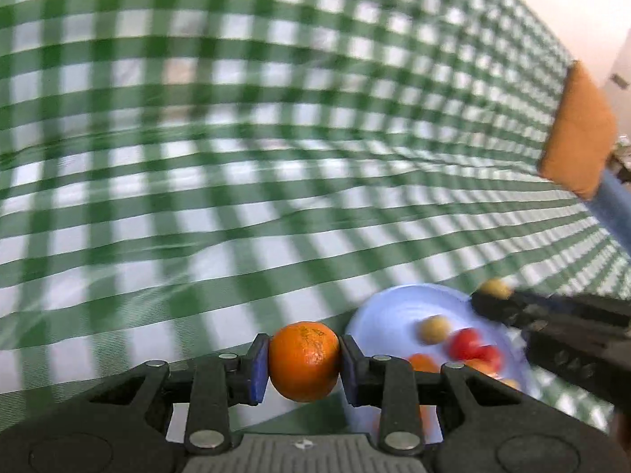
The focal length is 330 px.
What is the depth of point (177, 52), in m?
0.297
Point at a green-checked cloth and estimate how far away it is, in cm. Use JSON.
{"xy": [197, 158], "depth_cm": 34.1}
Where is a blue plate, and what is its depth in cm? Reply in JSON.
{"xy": [383, 327], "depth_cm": 27.3}
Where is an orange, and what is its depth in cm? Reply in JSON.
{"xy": [304, 351], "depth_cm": 13.0}
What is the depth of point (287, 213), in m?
0.338
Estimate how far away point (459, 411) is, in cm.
7.0
